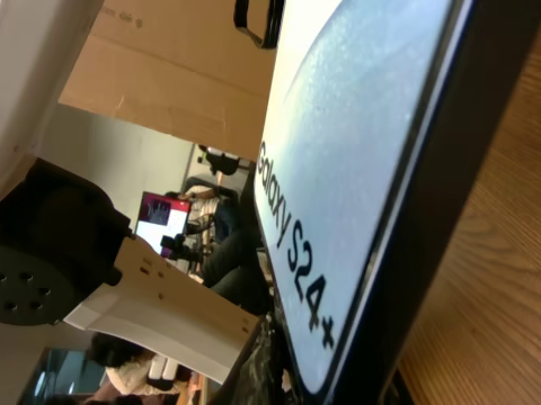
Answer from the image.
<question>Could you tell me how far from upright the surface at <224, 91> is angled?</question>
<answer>0 degrees</answer>
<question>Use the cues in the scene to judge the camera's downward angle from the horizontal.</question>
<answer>14 degrees</answer>
